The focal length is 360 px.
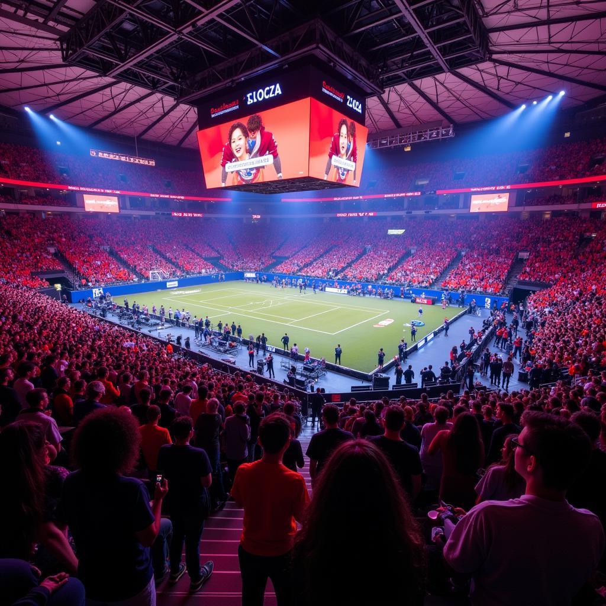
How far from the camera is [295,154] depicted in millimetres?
17281

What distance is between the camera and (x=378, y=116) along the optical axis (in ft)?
129

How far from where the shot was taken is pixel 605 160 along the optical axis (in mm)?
35281

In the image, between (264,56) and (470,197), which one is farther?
(470,197)

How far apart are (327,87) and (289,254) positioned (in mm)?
44874

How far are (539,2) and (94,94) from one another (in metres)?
33.5

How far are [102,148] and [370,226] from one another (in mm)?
41469

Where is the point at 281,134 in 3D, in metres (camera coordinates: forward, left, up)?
(17.44, 1.06, 8.27)

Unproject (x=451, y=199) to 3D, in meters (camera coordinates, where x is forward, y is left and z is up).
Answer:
(50.59, -21.05, 14.66)

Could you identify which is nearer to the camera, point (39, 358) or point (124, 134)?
point (39, 358)

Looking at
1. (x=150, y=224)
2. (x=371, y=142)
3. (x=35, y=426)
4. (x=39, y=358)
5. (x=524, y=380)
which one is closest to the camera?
(x=35, y=426)

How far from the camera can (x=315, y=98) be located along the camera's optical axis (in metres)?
16.2

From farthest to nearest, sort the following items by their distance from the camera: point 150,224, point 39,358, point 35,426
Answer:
1. point 150,224
2. point 39,358
3. point 35,426

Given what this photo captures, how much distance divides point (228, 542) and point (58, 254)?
46.5m

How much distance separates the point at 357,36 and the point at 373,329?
60.5ft

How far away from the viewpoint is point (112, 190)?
48781 millimetres

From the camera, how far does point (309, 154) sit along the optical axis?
55.0 feet

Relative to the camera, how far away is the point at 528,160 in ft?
141

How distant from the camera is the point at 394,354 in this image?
73.5ft

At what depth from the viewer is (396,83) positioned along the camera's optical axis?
71.6 ft

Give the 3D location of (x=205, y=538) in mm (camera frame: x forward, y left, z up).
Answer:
(5105, 1403, -3379)

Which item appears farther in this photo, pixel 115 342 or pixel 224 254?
pixel 224 254

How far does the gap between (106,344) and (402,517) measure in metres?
17.1
